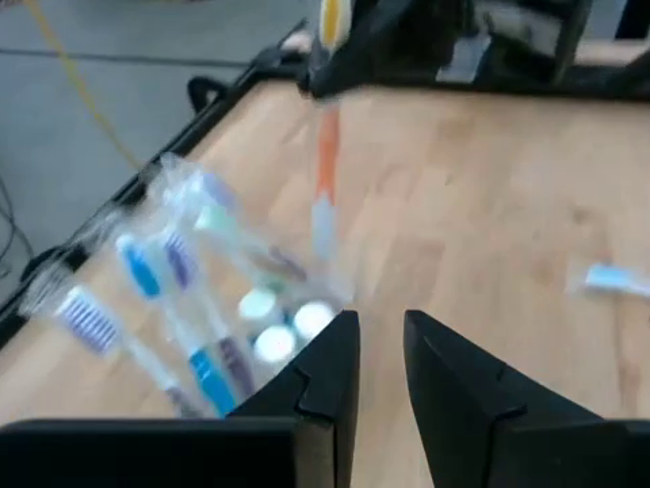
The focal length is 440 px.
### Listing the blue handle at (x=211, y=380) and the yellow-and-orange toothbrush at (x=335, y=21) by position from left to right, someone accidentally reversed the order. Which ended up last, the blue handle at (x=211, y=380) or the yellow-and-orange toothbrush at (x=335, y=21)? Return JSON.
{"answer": "the blue handle"}

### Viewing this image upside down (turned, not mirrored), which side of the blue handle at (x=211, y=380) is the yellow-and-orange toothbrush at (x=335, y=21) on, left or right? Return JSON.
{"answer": "left"}

